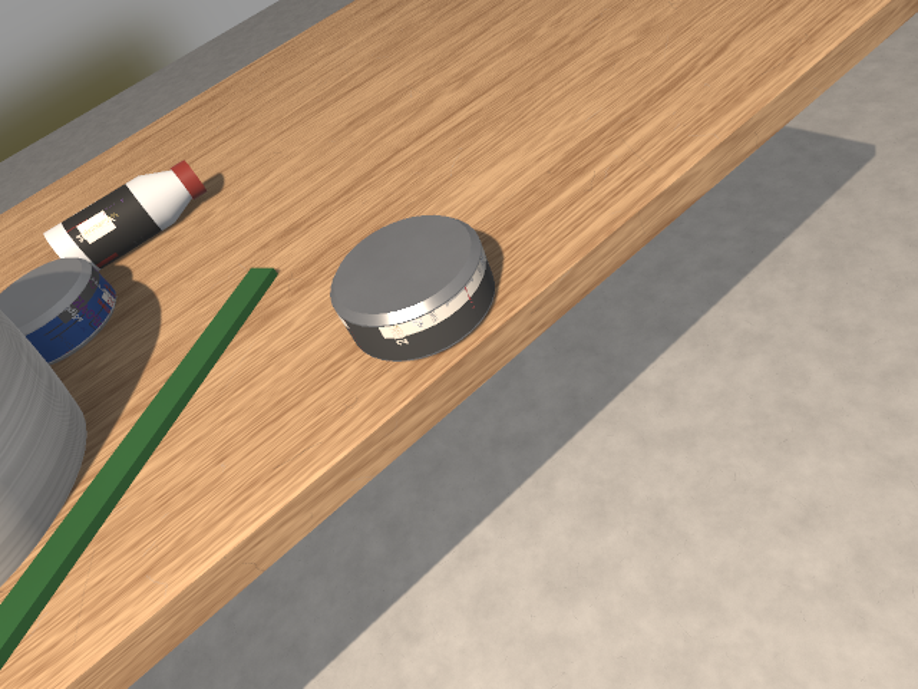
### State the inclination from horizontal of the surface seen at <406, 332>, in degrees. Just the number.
90

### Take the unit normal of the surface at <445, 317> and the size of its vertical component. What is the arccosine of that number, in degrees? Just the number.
90

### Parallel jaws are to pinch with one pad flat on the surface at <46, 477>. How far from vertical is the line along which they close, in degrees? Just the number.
79

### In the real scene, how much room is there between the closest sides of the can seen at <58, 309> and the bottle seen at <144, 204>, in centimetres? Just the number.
0.4

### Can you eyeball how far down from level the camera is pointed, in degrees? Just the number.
43

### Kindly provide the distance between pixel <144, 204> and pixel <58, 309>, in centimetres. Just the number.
11.7

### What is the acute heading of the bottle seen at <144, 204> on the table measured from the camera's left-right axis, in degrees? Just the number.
36

